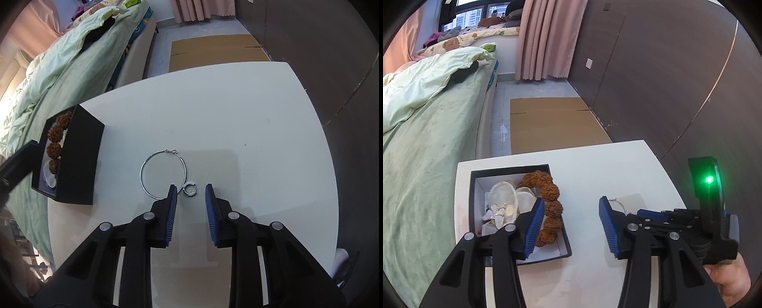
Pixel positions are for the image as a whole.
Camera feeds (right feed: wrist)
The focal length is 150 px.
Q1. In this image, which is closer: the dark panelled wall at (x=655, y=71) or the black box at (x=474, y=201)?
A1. the black box

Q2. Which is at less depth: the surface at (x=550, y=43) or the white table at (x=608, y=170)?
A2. the white table at (x=608, y=170)

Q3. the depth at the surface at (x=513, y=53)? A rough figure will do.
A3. 1117 mm

